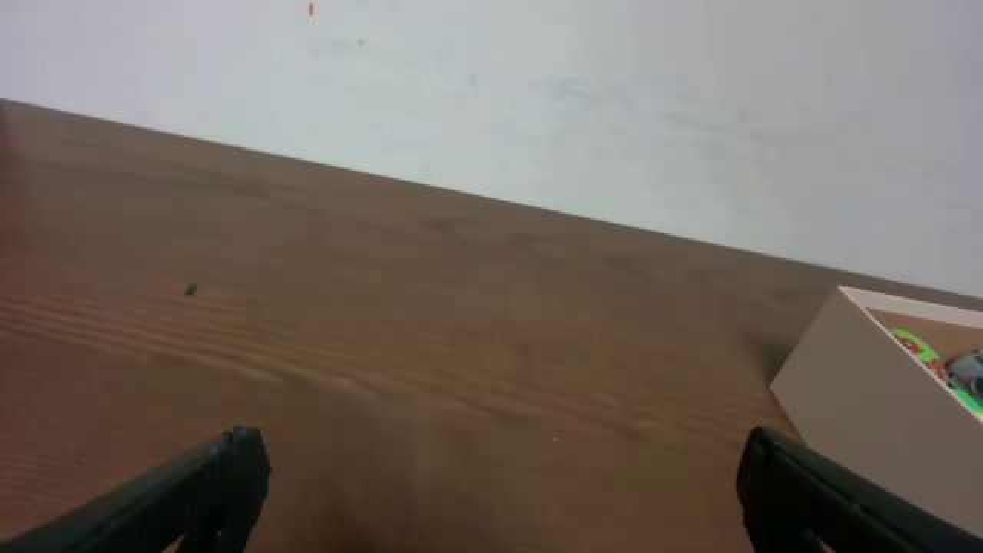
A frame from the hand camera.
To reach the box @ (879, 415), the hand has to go right.
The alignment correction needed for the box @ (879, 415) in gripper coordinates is 238 millimetres right and 139 millimetres down.
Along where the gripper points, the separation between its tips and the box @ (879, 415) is 166 millimetres.
